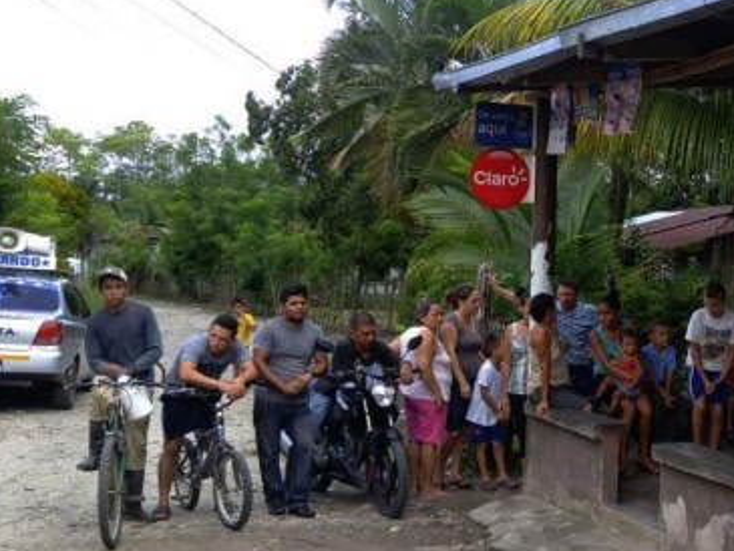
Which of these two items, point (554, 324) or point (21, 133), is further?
point (21, 133)

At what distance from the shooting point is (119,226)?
58988 mm

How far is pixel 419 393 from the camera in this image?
886 cm

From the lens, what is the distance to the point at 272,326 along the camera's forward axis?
8143 millimetres

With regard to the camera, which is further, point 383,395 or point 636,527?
point 383,395

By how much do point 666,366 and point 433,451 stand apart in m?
2.00

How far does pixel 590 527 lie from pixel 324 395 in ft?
7.77

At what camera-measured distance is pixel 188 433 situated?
8159 mm

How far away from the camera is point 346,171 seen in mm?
27455

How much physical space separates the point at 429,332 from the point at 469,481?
144 cm

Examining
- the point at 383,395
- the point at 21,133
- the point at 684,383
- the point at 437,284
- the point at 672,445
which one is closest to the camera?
the point at 672,445

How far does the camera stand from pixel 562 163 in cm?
1270

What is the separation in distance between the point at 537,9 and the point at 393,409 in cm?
449

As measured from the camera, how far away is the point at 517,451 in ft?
32.8

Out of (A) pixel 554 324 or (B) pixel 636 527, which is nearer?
(B) pixel 636 527

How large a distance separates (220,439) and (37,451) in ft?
12.3

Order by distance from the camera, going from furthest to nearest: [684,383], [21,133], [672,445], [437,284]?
[21,133] → [437,284] → [684,383] → [672,445]

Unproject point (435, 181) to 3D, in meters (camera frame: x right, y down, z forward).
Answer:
(0.78, -1.06, 13.26)

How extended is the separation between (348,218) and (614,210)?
424 inches

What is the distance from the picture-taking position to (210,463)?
8.10 m

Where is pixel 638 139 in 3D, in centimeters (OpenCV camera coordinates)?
(266, -133, 1129)

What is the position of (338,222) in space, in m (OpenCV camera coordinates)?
(-0.66, -1.26, 27.69)

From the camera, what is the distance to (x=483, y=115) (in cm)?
892
